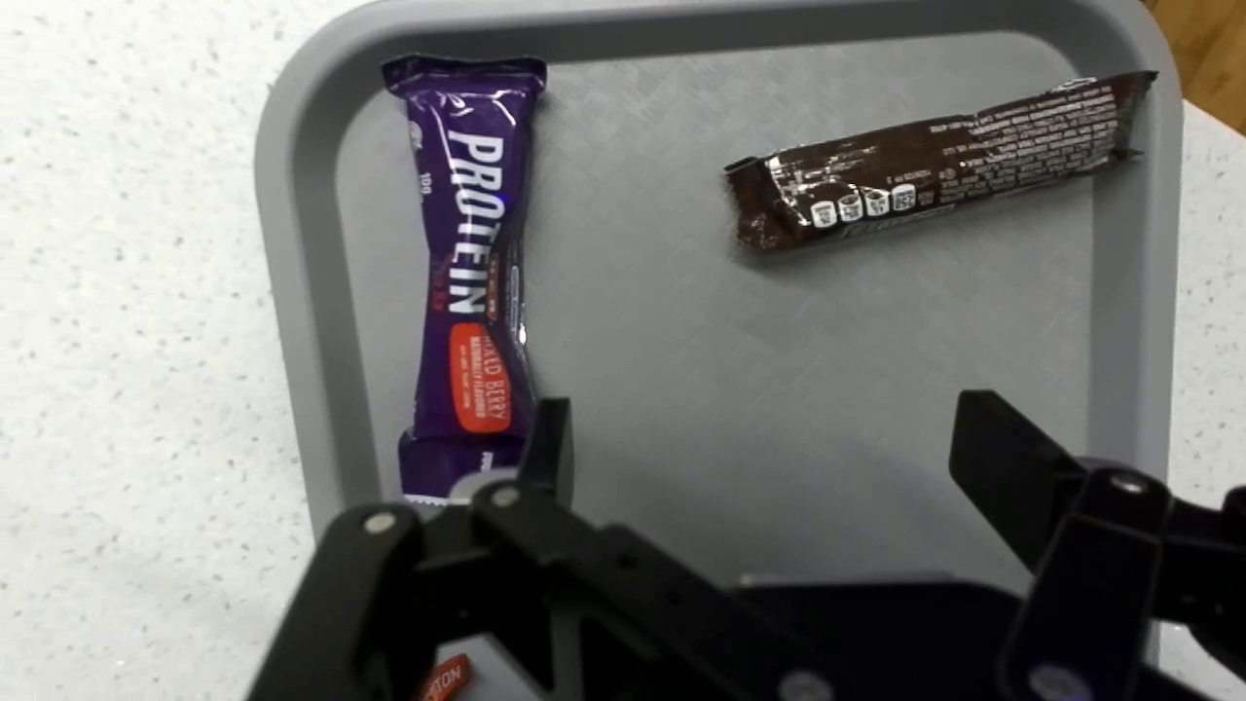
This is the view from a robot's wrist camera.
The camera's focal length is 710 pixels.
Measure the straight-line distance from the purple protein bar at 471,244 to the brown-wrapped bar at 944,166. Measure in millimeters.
148 mm

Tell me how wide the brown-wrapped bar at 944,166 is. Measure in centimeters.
2.8 cm

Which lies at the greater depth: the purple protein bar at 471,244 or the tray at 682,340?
the tray

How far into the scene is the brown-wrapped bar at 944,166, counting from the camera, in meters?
0.222 m

